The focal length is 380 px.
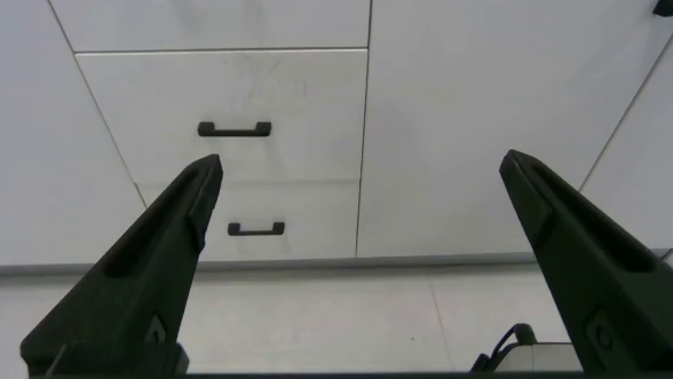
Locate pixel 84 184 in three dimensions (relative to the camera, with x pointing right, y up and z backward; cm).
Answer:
(-41.9, 0.8, -61.7)

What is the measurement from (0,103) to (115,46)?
0.667 ft

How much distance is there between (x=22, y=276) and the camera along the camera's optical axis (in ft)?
2.693

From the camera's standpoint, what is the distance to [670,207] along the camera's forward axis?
68.6 centimetres

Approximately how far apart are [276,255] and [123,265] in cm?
67.0

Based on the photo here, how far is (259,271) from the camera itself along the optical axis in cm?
83.5

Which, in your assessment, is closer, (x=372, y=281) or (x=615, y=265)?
(x=615, y=265)

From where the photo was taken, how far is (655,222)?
0.712 meters

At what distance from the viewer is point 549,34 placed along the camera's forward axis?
0.468m

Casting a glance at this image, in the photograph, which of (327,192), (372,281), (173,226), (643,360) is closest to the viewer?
(643,360)

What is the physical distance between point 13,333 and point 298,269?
1.868 feet

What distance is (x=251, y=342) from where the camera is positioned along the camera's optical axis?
0.733 m

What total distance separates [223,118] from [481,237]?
51.5 centimetres

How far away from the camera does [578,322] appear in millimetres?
92

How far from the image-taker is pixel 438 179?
620 millimetres

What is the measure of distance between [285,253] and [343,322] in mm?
186

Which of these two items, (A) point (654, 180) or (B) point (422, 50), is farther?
(A) point (654, 180)

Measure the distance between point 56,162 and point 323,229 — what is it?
1.459 ft

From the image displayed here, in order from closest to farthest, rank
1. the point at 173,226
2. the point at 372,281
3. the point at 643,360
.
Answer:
the point at 643,360 < the point at 173,226 < the point at 372,281

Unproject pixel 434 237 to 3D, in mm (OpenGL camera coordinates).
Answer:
(186, -92, -718)

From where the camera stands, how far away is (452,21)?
1.486ft

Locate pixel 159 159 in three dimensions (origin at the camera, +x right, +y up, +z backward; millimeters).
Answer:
(-276, 46, -582)

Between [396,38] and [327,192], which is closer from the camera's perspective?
[396,38]
